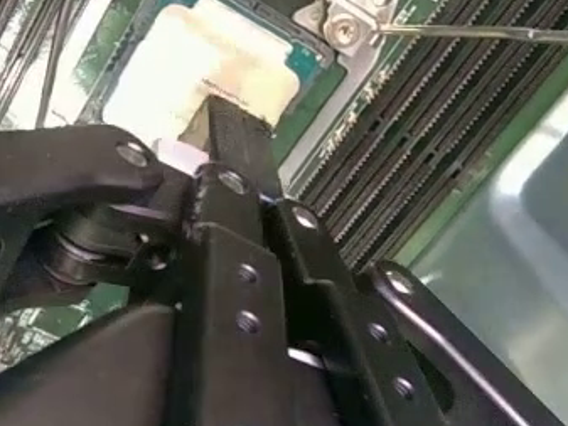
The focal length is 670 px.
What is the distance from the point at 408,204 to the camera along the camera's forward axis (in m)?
0.215

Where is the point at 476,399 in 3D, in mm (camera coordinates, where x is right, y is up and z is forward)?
(29, -29, 110)

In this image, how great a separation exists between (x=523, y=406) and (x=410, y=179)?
0.355 feet

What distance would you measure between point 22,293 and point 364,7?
124mm

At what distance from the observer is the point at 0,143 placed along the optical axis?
0.091 m

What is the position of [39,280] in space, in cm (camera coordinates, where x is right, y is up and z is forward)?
(-3.9, -1.1, 10.3)

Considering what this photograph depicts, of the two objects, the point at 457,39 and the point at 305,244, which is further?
the point at 457,39

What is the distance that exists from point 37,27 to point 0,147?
0.296 feet

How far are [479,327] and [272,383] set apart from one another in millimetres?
133

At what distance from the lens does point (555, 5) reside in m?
0.188

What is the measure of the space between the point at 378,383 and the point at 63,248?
0.053 meters

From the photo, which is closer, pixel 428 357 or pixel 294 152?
pixel 428 357

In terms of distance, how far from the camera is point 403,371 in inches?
3.67

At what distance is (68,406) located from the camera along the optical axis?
2.55 inches

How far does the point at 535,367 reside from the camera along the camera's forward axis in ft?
0.578

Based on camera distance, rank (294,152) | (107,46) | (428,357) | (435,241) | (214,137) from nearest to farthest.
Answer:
(428,357)
(214,137)
(107,46)
(294,152)
(435,241)

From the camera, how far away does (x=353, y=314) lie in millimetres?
100

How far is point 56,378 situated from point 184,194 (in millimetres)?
60

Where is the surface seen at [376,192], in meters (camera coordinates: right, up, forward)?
(0.028, 0.006, 0.211)

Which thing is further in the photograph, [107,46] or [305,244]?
[107,46]

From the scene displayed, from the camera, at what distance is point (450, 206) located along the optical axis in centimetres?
21.9

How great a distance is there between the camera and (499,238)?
0.206 metres

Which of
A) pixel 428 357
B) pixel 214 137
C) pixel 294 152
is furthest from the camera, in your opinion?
pixel 294 152
